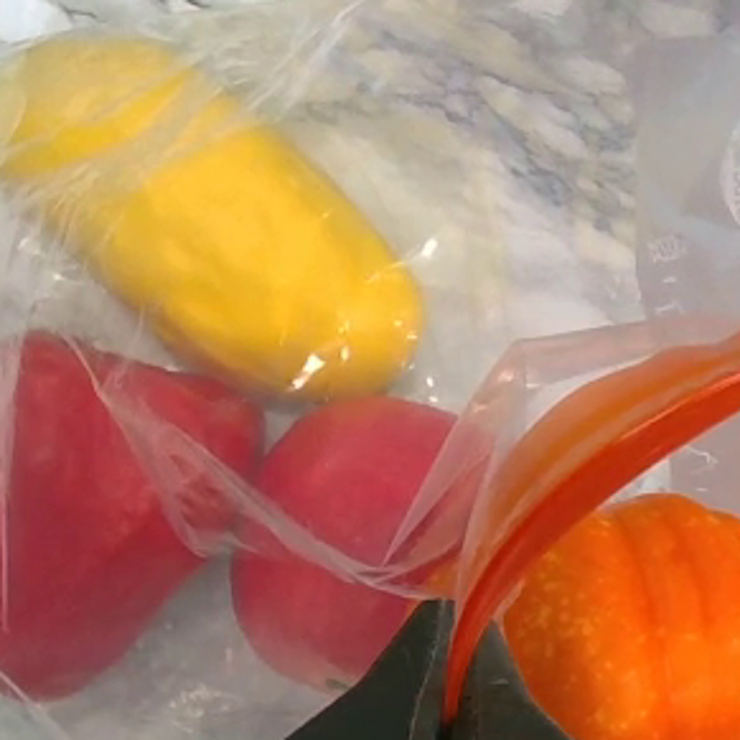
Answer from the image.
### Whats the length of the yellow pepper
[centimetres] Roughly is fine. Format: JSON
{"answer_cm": 12}

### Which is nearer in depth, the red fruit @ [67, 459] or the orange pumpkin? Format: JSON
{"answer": "orange pumpkin"}

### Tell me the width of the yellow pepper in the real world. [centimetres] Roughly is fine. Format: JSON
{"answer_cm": 6}

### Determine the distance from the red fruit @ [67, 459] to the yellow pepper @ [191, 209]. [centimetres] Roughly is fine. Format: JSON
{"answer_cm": 7}

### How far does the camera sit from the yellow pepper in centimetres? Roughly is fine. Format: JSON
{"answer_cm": 24}

